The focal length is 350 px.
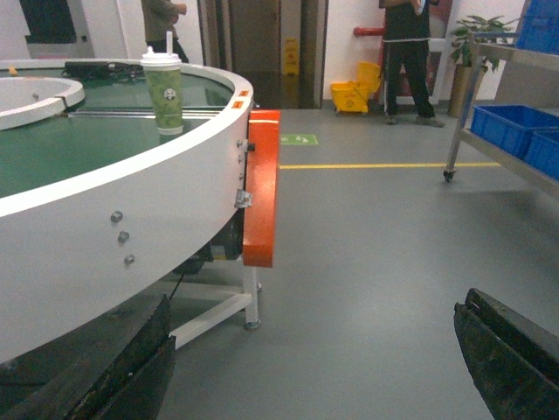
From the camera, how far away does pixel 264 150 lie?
957mm

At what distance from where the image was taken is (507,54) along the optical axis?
1896 mm

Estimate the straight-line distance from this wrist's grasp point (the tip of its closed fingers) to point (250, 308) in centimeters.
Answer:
127.5

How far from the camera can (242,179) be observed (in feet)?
3.123

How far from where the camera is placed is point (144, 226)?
0.632m

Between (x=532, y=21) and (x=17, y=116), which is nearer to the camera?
(x=17, y=116)

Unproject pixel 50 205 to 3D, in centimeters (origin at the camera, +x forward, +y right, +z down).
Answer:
(49.7, -33.4, -2.0)

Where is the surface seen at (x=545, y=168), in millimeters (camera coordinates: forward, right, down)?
(1699, 1248, -245)

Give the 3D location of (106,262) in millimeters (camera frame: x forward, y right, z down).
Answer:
(593, -302, 74)

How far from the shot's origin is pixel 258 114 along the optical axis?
972mm

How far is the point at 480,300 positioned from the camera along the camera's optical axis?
9.3 cm

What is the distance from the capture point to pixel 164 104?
32.99 inches

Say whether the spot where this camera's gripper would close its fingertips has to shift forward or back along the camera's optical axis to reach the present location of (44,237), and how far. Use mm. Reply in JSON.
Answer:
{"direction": "forward", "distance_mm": 406}

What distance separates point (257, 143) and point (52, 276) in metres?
0.582

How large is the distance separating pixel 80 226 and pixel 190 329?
70.8 cm

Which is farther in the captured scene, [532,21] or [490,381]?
[532,21]

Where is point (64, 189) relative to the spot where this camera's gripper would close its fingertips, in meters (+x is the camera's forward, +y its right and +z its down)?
(0.423, -0.340, -0.067)

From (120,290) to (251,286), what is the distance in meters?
0.688

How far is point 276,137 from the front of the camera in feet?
3.137

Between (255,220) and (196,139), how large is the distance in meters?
0.308

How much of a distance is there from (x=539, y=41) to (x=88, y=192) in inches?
89.62

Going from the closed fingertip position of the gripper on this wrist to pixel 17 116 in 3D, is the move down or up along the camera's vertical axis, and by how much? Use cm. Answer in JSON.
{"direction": "up", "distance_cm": 29.2}

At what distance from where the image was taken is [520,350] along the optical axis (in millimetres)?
78

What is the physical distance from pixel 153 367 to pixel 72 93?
1.264 metres

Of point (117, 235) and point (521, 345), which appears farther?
point (117, 235)

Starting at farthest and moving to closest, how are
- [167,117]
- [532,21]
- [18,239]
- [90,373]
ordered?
[532,21], [167,117], [18,239], [90,373]

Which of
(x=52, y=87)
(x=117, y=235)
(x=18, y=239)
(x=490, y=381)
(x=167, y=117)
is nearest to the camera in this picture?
(x=490, y=381)
